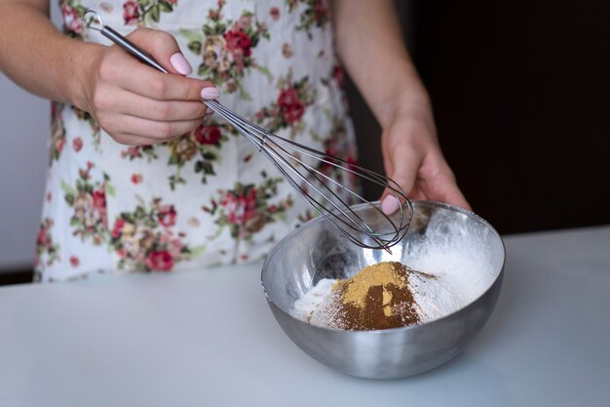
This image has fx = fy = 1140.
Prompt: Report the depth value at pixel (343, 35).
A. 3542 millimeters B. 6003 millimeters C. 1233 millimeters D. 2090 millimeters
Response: C

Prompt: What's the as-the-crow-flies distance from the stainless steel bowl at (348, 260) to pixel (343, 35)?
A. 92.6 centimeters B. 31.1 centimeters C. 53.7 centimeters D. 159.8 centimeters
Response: B

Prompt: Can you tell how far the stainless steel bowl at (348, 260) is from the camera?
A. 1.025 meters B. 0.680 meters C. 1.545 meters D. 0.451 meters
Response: A

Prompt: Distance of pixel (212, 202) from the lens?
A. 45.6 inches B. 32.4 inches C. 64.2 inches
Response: A

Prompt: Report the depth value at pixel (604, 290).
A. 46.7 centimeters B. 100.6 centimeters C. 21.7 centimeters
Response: B

